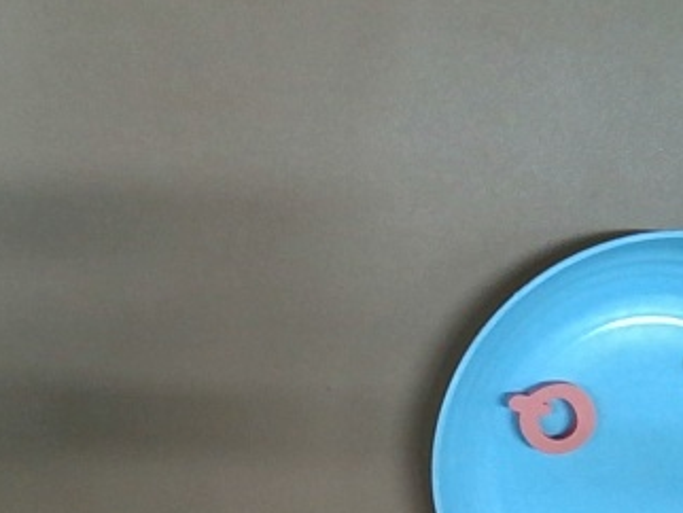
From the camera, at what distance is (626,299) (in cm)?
35.4

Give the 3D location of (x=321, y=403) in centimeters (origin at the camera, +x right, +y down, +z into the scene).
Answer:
(-0.9, 6.6, 36.1)

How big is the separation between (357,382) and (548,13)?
0.17 m

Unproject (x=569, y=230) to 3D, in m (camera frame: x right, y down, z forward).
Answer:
(0.098, -0.011, 0.357)

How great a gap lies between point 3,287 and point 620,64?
279 mm

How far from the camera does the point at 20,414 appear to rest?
1.177 ft

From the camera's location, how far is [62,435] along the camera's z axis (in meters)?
0.36

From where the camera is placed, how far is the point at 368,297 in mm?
357

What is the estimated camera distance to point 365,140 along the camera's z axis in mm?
352

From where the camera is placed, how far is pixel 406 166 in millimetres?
353

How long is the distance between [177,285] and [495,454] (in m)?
0.16

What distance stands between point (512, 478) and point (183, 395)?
0.496 ft

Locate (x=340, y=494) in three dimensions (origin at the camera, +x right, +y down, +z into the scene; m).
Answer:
(-0.001, 0.109, 0.365)

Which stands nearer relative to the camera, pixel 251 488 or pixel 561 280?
pixel 561 280

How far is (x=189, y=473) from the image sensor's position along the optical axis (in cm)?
36.2

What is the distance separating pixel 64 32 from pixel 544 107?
20.1 cm

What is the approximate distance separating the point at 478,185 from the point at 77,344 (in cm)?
18.7

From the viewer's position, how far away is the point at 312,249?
13.98 inches

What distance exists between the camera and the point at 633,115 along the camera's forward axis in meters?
0.35
